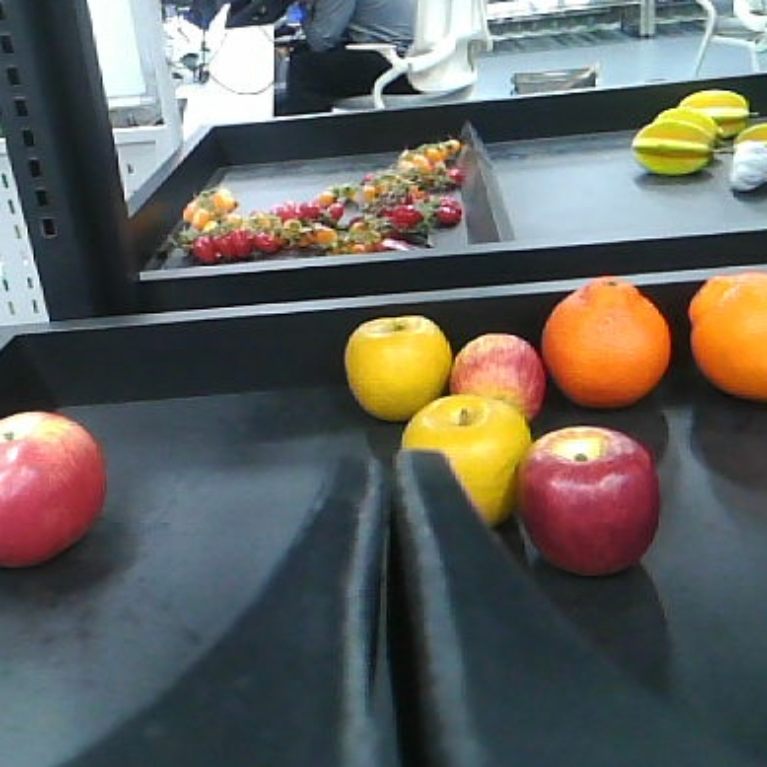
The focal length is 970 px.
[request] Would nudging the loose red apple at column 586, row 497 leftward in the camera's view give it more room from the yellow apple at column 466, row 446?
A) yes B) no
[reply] B
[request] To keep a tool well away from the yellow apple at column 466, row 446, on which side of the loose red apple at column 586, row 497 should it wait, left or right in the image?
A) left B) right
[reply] B
